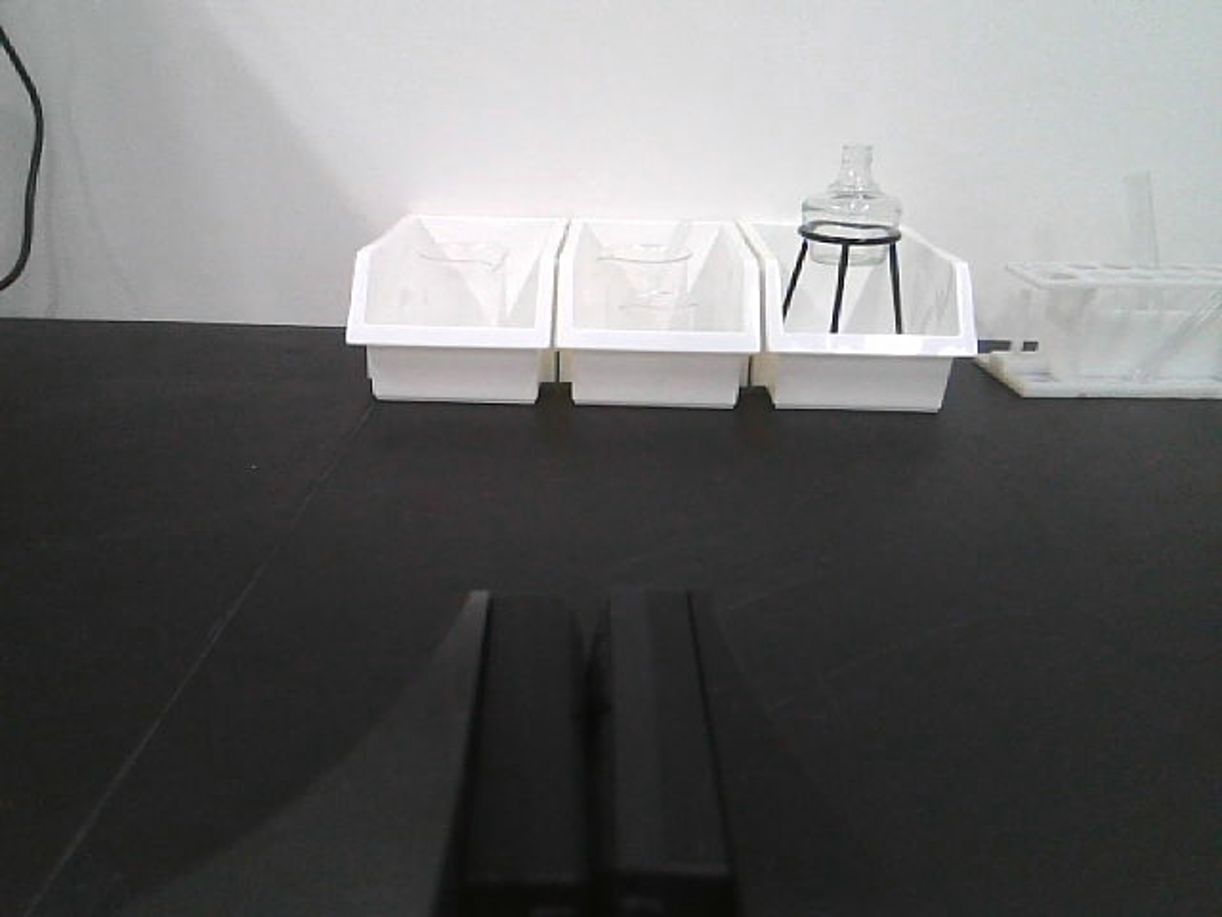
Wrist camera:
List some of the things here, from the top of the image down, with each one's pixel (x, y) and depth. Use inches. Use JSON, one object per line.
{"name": "clear glass bottle", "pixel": [856, 197], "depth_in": 28.2}
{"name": "black metal tripod stand", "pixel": [865, 234], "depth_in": 27.9}
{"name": "clear plastic beaker", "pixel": [461, 283], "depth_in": 32.9}
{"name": "clear plastic beaker", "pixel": [648, 287], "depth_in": 33.1}
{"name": "white plastic bin", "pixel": [443, 308], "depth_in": 32.4}
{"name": "white plastic bin", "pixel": [1100, 329], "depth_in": 29.7}
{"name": "white plastic bin", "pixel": [611, 352], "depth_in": 27.6}
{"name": "white plastic bin", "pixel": [865, 365], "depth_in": 27.4}

